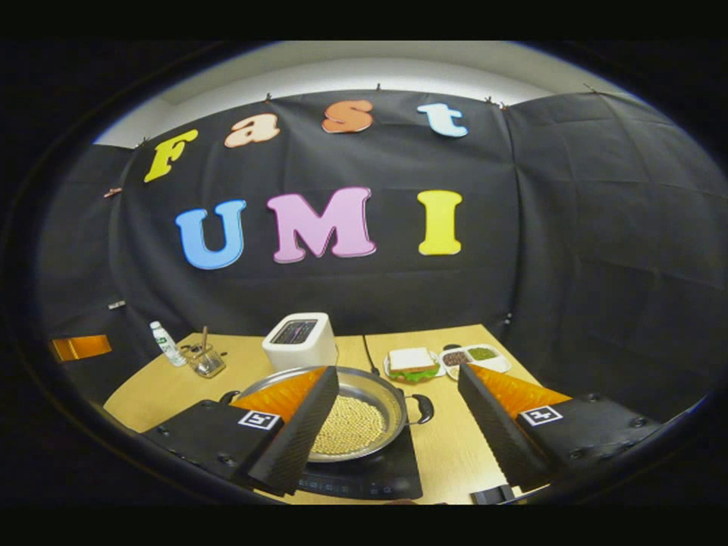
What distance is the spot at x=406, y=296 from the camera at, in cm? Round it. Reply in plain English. The z-distance from the camera to the spot at x=406, y=296 is 79 cm.
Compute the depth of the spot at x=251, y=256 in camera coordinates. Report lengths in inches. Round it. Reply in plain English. The depth of the spot at x=251, y=256 is 30 in.
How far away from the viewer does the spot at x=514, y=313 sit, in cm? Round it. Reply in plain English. The range from the camera to the spot at x=514, y=313 is 79 cm.
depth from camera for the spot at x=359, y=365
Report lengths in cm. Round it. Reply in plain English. In camera coordinates, the spot at x=359, y=365 has a depth of 57 cm.
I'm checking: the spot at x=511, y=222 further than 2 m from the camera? no
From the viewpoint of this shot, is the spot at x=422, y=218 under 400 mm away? no
